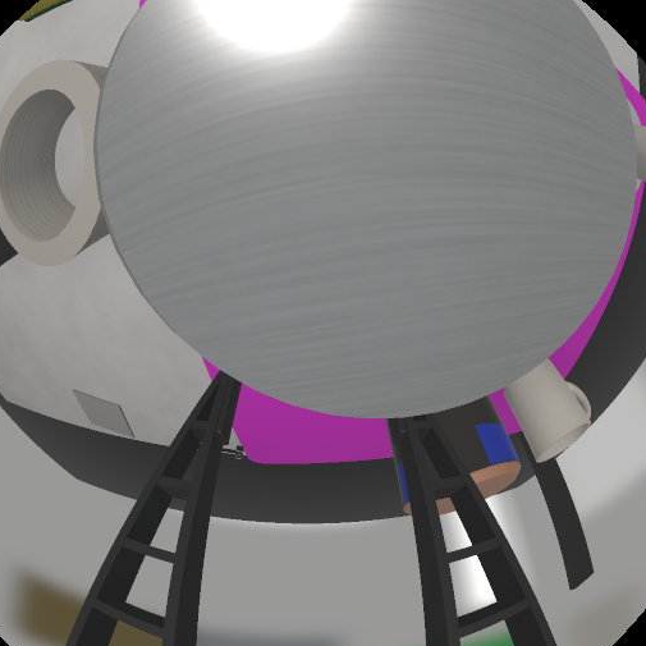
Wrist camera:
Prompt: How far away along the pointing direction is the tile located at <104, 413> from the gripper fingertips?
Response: about 6.3 centimetres

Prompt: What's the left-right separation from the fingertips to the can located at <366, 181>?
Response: right 0.4 centimetres

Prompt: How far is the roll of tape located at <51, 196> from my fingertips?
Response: about 19.2 centimetres

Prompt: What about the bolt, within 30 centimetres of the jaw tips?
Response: yes

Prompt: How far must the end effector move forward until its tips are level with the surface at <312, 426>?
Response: about 6.8 centimetres

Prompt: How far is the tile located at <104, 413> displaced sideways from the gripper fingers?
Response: left 25.1 centimetres

